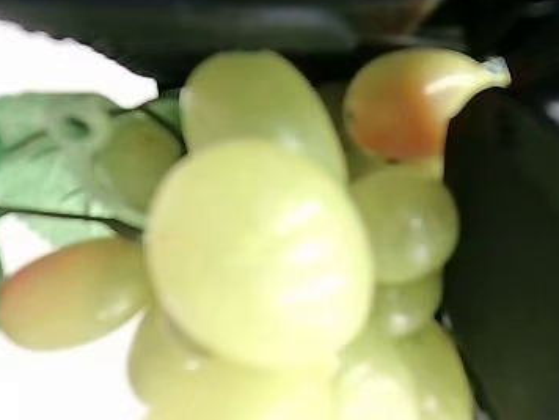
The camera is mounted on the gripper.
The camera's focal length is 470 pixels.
**Tell me how far into the scene the spot at (449, 375) sits, measured from the camera.**
0.073 meters.

**Please tell me the depth of the spot at (112, 296) as seen from the camera.**
0.074 meters.

**I'm wondering how far the spot at (449, 375) is from the spot at (496, 419).**
0.009 meters.

**Estimate depth: the spot at (485, 364).**
0.069 meters.

